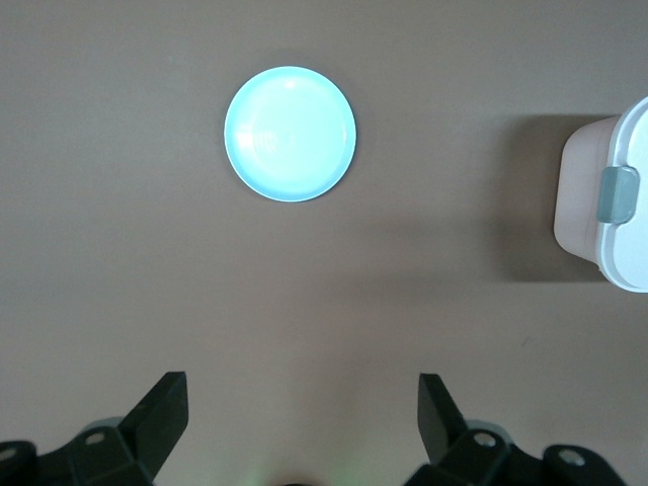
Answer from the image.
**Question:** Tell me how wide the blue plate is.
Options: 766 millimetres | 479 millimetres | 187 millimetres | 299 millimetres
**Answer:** 187 millimetres

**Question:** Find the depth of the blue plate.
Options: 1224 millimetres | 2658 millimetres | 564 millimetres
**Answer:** 564 millimetres

